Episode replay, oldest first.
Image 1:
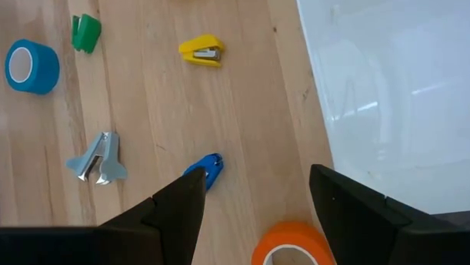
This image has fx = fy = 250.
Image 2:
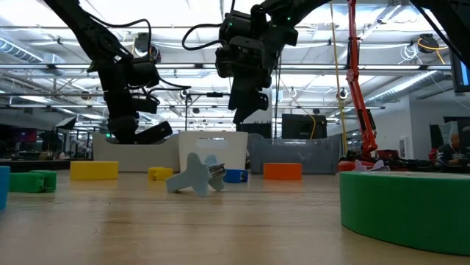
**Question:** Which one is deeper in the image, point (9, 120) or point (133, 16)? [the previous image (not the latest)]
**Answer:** point (9, 120)

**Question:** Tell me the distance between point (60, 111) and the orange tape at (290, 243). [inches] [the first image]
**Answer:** 12.0

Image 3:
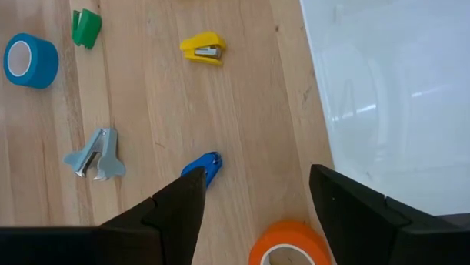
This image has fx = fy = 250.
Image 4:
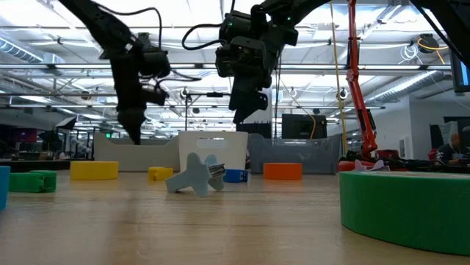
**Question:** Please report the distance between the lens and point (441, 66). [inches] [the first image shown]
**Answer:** 6.7

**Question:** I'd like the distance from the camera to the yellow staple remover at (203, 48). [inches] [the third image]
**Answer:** 8.7

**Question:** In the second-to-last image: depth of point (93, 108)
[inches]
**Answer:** 11.1

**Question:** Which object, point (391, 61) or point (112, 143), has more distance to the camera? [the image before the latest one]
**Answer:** point (112, 143)

